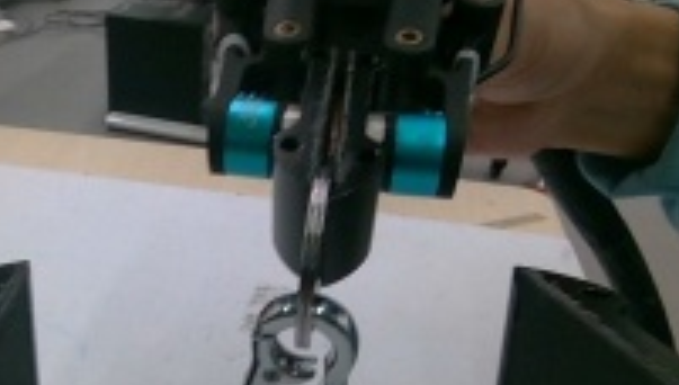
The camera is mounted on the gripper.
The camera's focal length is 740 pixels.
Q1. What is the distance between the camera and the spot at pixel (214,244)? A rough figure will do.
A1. Somewhere near 51 cm.

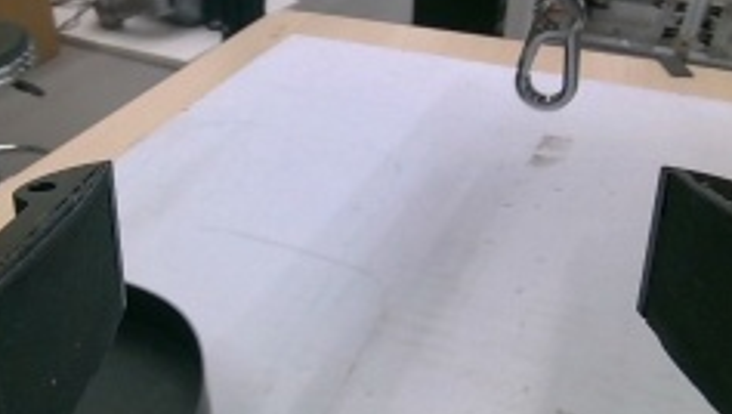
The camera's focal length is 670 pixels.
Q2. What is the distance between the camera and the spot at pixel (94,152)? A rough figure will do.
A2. Somewhere near 53 cm.

